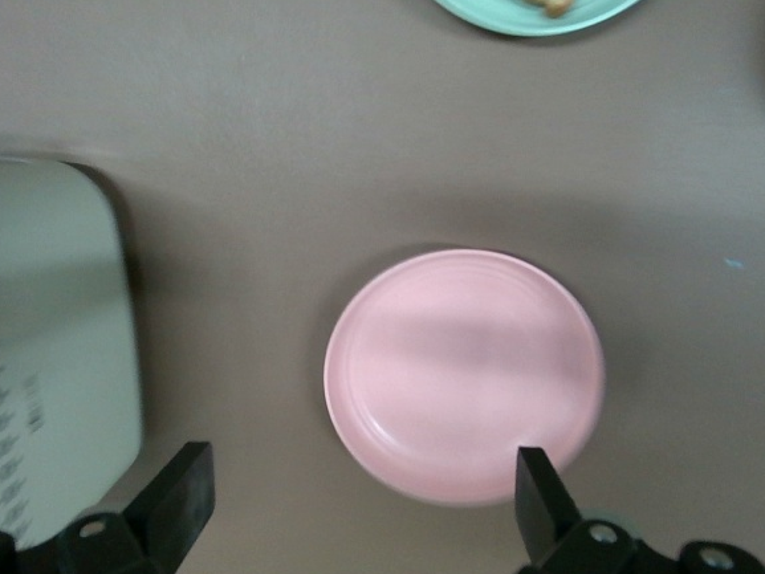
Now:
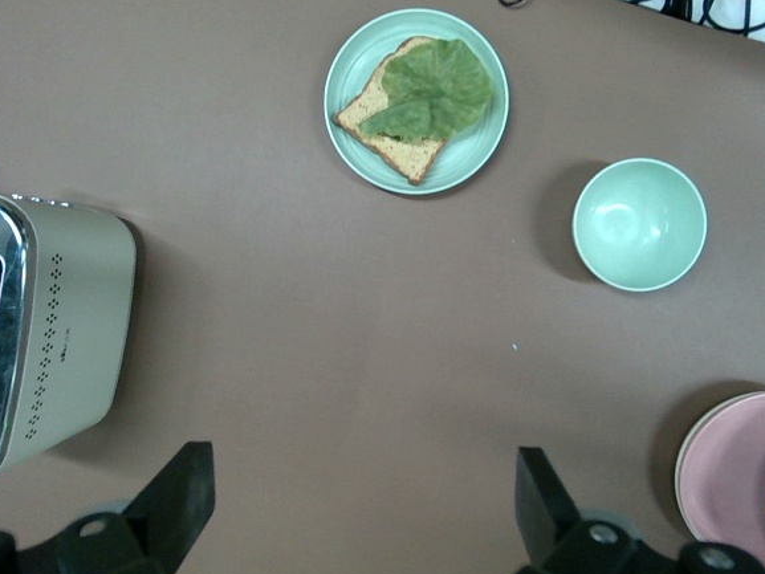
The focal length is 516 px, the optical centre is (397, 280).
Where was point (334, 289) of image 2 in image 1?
[438, 220]
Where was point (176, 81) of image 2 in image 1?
out of view
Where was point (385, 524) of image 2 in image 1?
hidden
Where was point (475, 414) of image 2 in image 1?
[675, 370]
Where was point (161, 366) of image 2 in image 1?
[197, 375]
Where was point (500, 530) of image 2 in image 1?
[718, 516]
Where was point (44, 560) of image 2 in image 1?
on the gripper
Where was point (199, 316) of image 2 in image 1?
[236, 295]
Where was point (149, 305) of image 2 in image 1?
[156, 292]
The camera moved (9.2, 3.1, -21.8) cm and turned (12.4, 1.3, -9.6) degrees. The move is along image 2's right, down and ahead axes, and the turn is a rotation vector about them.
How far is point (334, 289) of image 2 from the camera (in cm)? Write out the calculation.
Match in image 1: (438, 220)
Lens distortion: small
Corrected for the turn = (438, 220) rotated by (-12.4, -1.3, 9.6) degrees = (426, 338)
Disparity in x = 426 - 334 = 92 px
Pixels from centre = 426 - 397 = 29 px
Depth = (focal length · move right - pixels from centre · move ahead) / disparity = (516 · 9.2 - 29 · (-21.8)) / 92 = (4747.2 - (-632.2)) / 92 = 5379.4 / 92 = 58.5 cm
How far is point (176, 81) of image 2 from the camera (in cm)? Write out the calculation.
Match in image 1: out of view, so can't triangulate
Depth ≈ 58.2 cm
